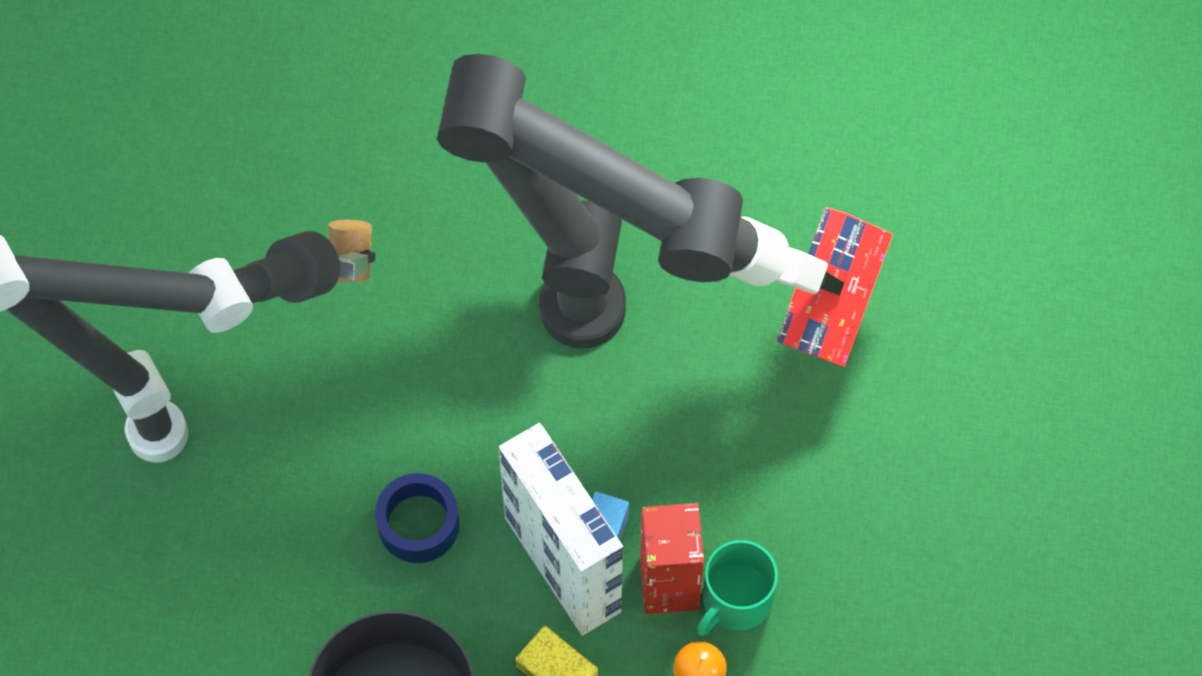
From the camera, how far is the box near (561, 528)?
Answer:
The range from the camera to the box near (561, 528) is 3.13 m.
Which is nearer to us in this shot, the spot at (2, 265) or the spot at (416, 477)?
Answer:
Of the spot at (2, 265) and the spot at (416, 477), the camera is closer to the spot at (2, 265).
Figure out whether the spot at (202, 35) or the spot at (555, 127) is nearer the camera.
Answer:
Between the spot at (202, 35) and the spot at (555, 127), the nearer to the camera turns out to be the spot at (555, 127).
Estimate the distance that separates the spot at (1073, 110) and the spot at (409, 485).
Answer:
In the real scene, the spot at (1073, 110) and the spot at (409, 485) are separated by 1.03 m, point to point.
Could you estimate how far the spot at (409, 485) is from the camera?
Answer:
In camera coordinates, the spot at (409, 485) has a depth of 3.37 m.
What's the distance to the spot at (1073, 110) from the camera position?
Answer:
Along the camera's viewing axis, the spot at (1073, 110) is 3.63 m out.
